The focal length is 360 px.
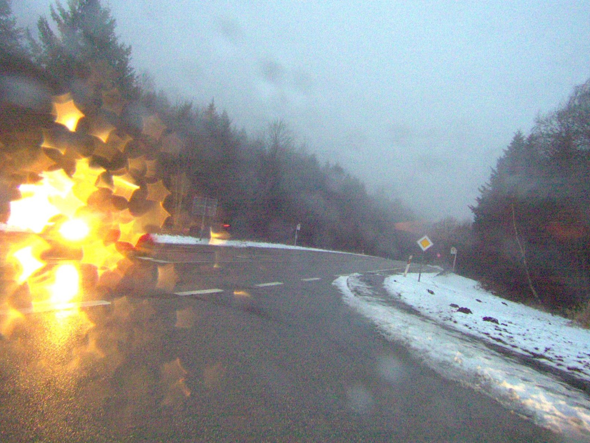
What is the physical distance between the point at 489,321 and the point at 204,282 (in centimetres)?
713

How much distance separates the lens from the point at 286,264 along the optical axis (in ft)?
59.4

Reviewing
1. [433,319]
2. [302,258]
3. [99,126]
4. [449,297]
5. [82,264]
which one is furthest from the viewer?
[99,126]

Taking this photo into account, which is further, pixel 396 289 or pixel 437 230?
pixel 437 230

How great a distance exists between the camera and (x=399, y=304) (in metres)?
9.73

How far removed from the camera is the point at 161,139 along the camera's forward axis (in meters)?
33.8

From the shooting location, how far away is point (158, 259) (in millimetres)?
12839

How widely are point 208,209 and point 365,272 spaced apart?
14.2 m

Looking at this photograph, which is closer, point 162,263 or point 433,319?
point 433,319

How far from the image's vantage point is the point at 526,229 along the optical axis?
25.8 meters

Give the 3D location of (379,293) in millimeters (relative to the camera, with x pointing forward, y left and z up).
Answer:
(11123, -2598, -2124)

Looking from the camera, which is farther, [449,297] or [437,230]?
[437,230]

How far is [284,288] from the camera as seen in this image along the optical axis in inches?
397

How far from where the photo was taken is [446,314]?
8.66 metres

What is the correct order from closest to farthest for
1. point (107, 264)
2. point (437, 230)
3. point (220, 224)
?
point (107, 264), point (437, 230), point (220, 224)

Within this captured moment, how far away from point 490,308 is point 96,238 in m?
14.1

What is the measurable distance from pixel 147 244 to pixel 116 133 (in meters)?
26.9

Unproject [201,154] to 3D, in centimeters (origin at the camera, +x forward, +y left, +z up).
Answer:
(3370, 859, 594)

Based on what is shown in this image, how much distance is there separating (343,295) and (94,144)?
92.1 ft

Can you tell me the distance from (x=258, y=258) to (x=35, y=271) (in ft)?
39.3

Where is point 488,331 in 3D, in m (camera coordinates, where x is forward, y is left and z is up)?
(7.28, -3.88, -2.13)

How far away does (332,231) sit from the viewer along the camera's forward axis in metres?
72.0

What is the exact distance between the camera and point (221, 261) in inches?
579
